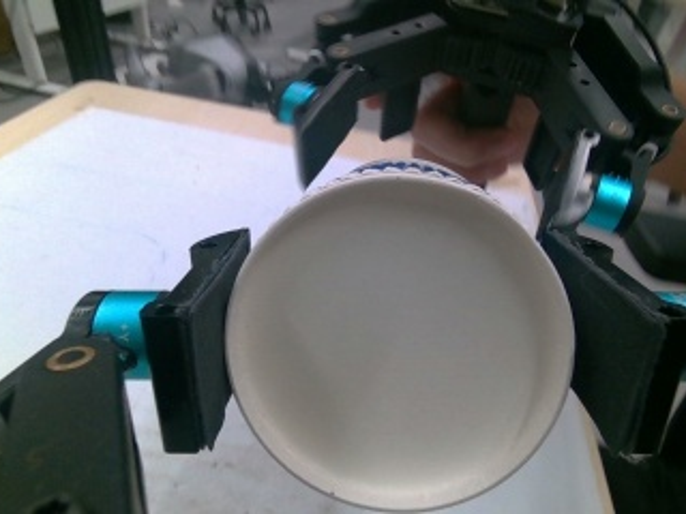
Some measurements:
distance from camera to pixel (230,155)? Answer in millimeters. 487 millimetres
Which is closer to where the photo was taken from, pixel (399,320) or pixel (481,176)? Pixel (399,320)
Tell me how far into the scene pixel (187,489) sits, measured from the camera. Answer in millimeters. 230 millimetres
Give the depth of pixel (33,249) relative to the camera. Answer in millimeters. 345 millimetres
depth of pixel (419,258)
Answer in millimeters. 79 millimetres
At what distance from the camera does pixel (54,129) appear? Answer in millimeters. 484 millimetres
